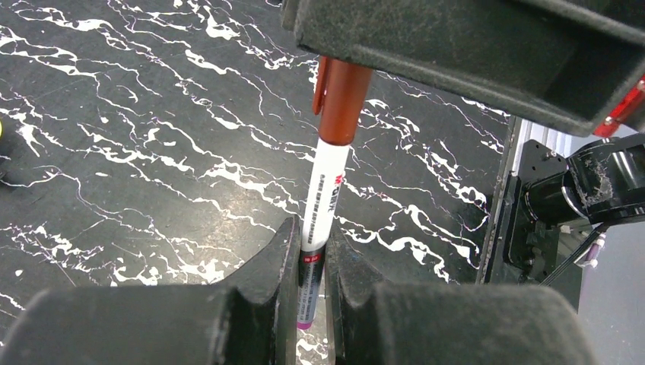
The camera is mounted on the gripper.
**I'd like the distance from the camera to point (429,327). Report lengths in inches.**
1.2

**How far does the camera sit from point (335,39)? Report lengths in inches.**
2.7

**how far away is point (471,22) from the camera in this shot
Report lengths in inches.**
2.9

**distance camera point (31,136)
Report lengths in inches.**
12.1

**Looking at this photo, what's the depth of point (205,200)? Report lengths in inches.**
13.0

